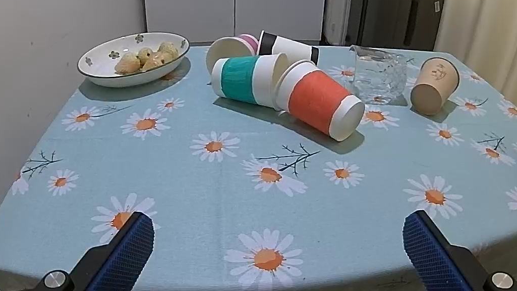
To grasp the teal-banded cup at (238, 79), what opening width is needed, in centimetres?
I'd put it at 6 cm.

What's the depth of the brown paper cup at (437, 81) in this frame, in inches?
Depth: 16 in.

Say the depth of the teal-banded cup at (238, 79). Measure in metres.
Looks like 0.39 m.

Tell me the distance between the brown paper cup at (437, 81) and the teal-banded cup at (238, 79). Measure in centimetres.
That's roughly 28 cm.

